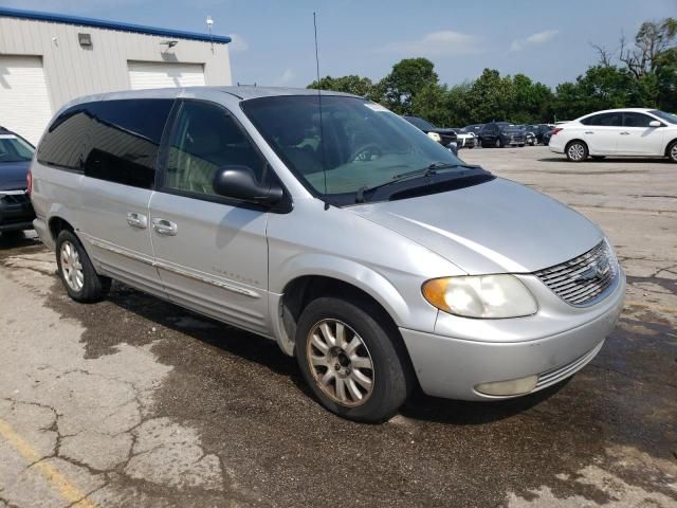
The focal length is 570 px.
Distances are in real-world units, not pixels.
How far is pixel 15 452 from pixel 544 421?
108 inches

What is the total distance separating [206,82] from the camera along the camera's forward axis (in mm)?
20594

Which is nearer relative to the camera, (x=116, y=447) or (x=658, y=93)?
(x=116, y=447)

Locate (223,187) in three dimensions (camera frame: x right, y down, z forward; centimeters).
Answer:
(-61, -35, 302)

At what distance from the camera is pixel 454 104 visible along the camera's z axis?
57.7 metres

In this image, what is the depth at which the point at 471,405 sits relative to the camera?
3193 mm

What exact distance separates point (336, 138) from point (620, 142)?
1431 centimetres

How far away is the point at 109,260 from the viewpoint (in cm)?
451

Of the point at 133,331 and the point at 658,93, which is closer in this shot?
the point at 133,331

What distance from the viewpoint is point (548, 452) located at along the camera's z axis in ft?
8.98

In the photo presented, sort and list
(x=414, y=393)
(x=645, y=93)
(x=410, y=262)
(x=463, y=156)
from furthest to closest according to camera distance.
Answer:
(x=645, y=93) → (x=463, y=156) → (x=414, y=393) → (x=410, y=262)

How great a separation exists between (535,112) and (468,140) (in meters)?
28.0

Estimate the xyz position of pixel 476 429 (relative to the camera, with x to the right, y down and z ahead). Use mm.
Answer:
(720, 914, 2969)

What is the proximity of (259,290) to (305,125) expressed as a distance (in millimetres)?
1080

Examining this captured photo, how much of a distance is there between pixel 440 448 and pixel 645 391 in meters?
1.35

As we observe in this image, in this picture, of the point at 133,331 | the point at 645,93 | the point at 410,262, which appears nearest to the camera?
the point at 410,262

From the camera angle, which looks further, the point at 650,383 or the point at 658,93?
the point at 658,93

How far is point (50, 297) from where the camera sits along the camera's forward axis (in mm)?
5484

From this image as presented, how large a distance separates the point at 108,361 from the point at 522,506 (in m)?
2.88

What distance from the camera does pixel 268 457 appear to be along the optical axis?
278 cm

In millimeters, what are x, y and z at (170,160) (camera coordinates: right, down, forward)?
(-1124, -628, 3814)

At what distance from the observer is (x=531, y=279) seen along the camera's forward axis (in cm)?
260

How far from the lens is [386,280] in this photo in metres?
2.70
